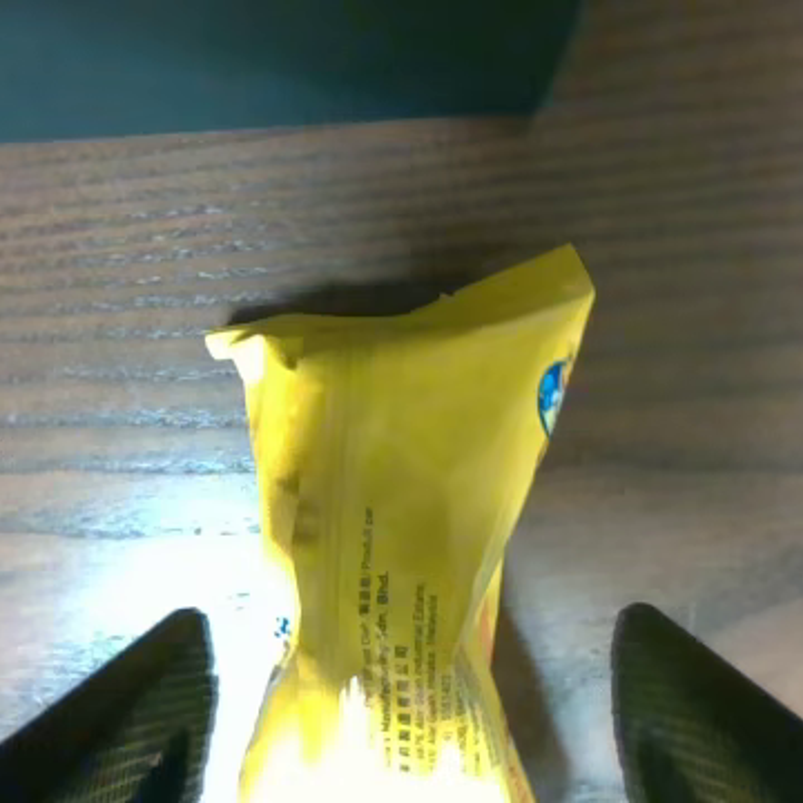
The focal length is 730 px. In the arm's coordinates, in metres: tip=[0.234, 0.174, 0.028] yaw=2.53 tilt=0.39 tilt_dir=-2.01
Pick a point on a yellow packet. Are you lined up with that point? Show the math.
Yellow packet: at (402, 404)
Where the gripper would land: (404, 650)
Error right in the image ≈ -0.001 m
Error up in the image ≈ 0.033 m
Image right, in the arm's axes = (cos(yaw), sin(yaw)) = (cos(2.53), sin(2.53)) = (-0.819, 0.574)
Image up, in the arm's axes = (-sin(yaw), cos(yaw)) = (-0.574, -0.819)
Move = error right × image right + error up × image up = -0.001 × (-0.819, 0.574) + 0.033 × (-0.574, -0.819) = (-0.018, -0.028) m
New position = tip + move = (0.234, 0.174) + (-0.018, -0.028) = (0.216, 0.146) m
Distance to move = √((-0.018)² + (-0.028)²) = 0.033 m
Lined up (within 0.02 m)? 0.033 ≥ 0.02, so no
